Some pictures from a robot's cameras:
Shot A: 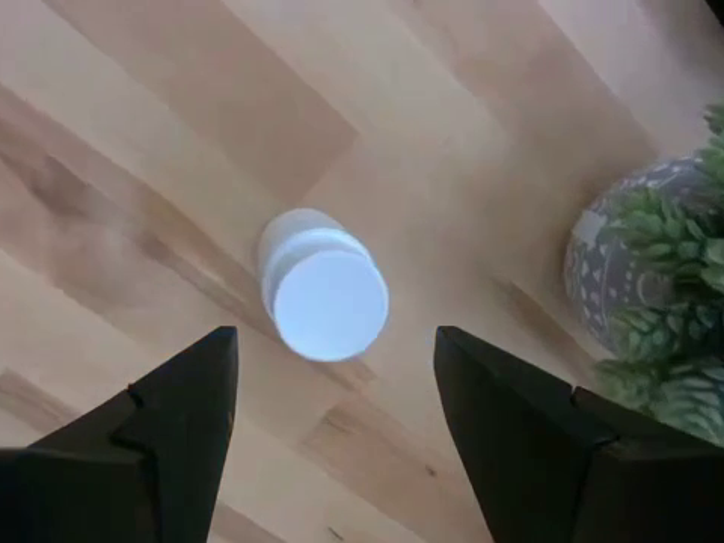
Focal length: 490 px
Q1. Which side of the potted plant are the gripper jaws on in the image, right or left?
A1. left

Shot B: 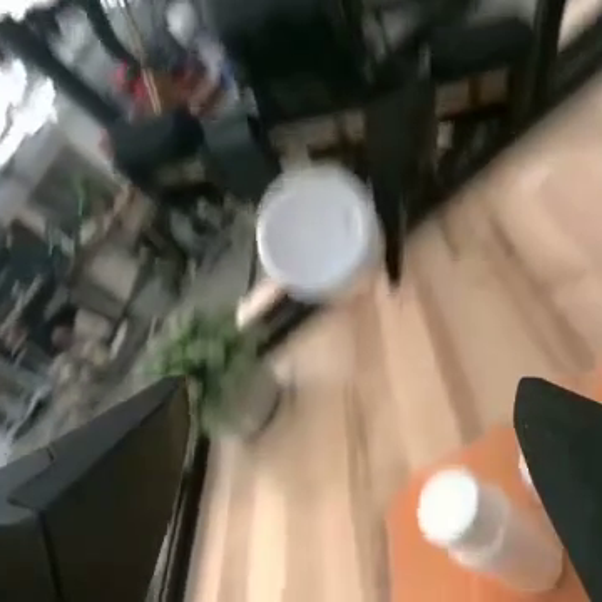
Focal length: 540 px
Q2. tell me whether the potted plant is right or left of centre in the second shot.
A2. left

